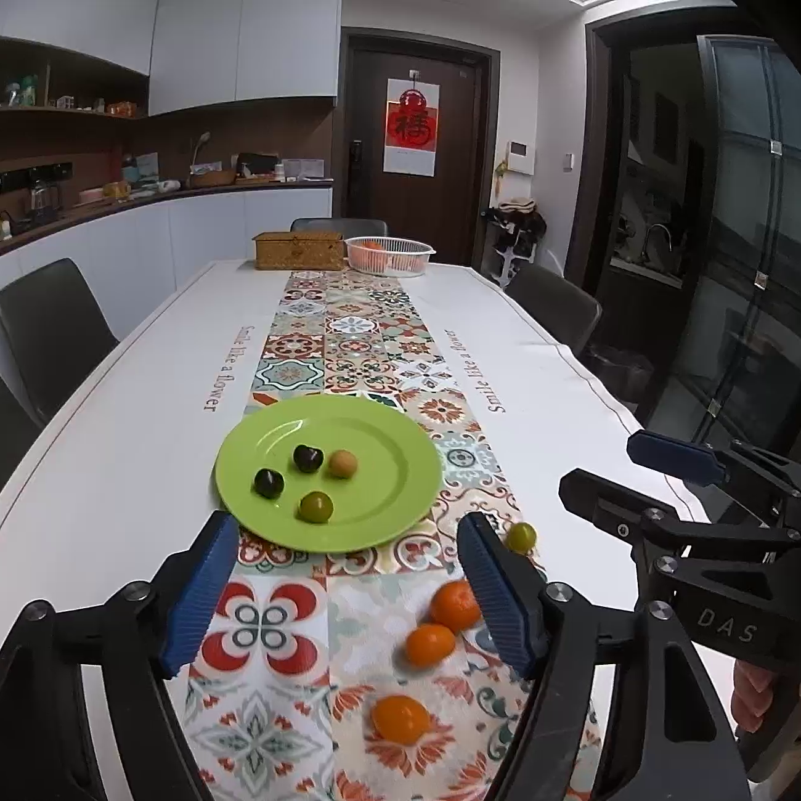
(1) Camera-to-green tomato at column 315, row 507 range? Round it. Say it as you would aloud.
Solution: Thirty-one centimetres
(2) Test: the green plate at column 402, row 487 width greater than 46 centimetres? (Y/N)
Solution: N
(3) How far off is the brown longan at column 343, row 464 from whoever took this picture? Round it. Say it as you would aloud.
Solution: Thirty-five centimetres
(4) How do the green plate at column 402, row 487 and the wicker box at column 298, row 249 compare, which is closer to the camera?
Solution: The green plate
